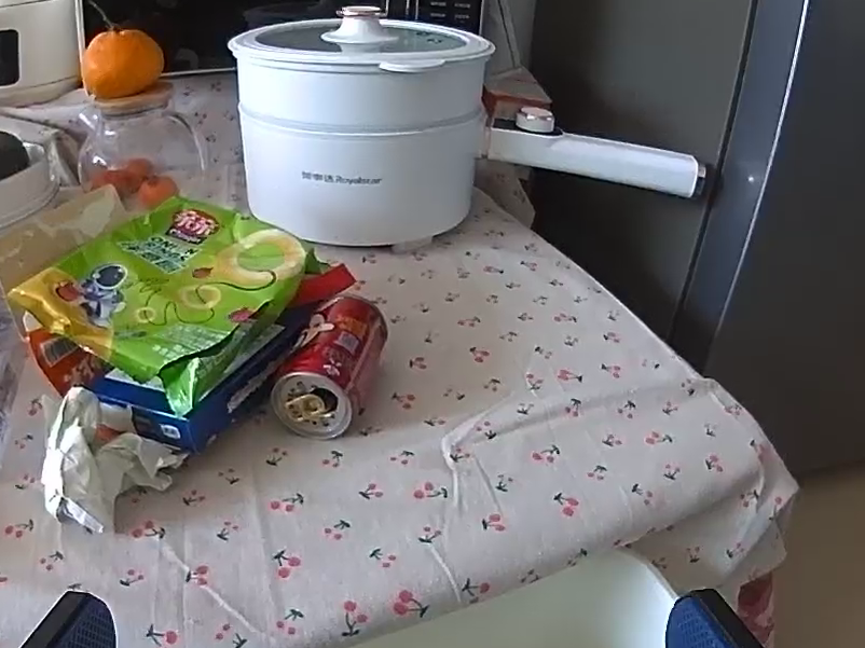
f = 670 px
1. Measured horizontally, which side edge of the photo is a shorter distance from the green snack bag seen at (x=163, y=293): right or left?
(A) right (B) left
B
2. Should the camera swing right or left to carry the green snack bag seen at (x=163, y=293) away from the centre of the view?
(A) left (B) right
B
